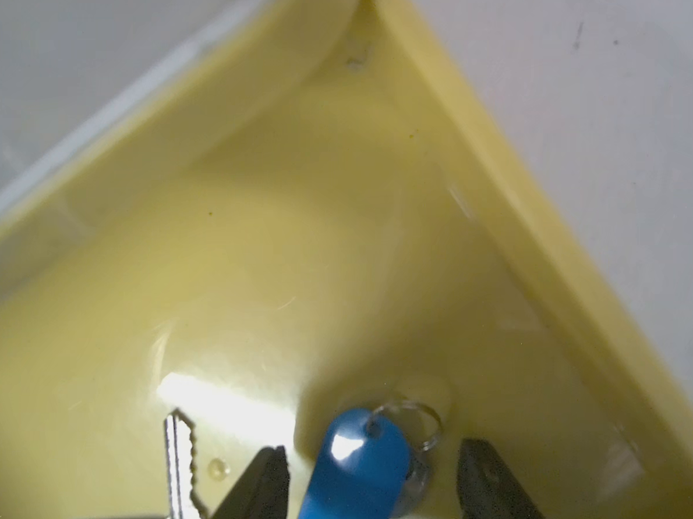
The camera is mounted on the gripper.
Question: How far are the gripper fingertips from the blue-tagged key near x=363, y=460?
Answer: 3 mm.

